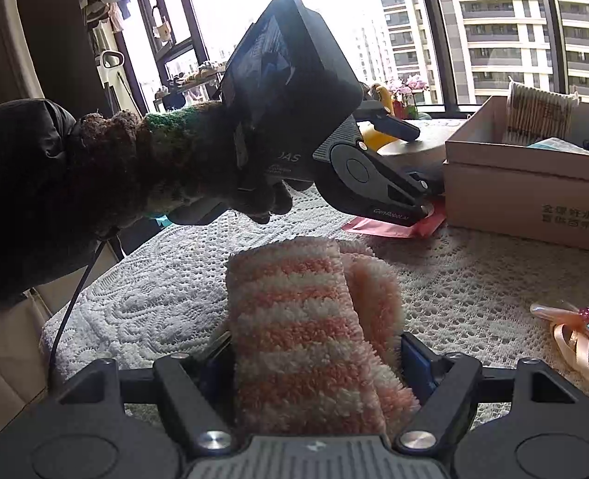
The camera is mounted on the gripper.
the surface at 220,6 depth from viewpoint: 2.323 m.
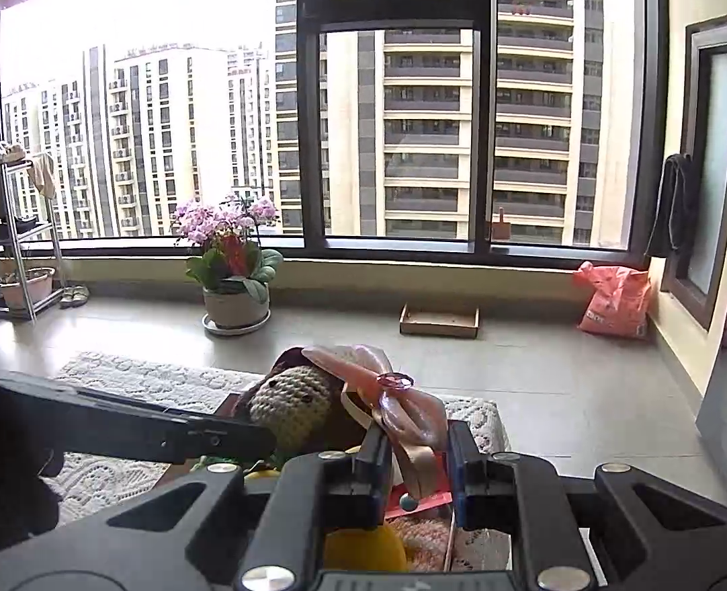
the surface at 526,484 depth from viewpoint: 0.086 m.
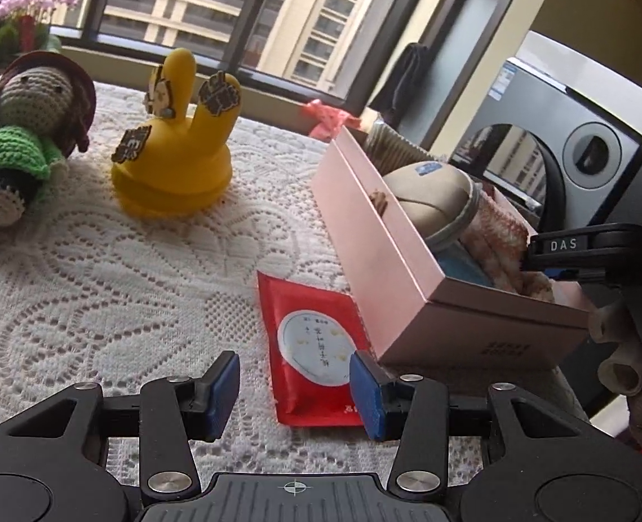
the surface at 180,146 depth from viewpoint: 0.249 m.
